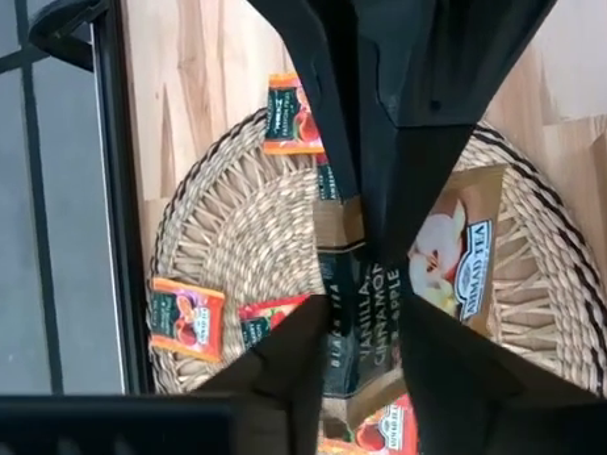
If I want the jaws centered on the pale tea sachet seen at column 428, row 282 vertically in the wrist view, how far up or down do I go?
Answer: 0.3 cm up
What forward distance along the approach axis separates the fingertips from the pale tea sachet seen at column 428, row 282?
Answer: 1.4 cm
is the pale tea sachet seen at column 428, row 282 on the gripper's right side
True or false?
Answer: true
